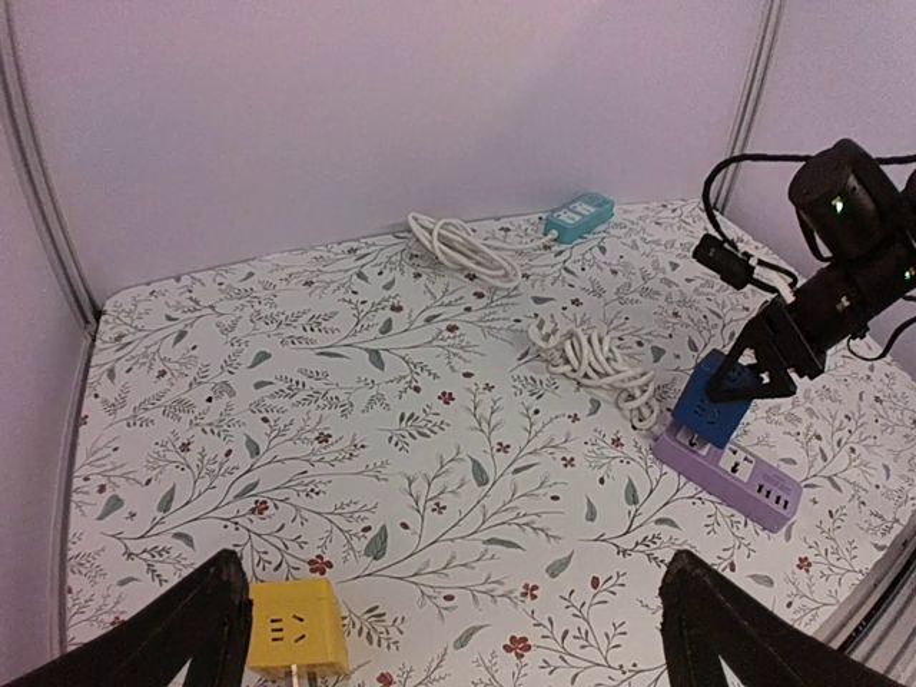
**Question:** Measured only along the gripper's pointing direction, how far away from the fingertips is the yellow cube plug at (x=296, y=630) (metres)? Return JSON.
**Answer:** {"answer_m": 0.092}

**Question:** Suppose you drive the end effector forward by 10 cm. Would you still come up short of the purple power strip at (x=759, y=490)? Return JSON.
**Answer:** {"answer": true}

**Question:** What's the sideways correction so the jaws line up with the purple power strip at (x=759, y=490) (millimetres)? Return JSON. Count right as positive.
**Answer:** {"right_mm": 286}

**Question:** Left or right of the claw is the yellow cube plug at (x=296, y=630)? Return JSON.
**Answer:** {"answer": "left"}

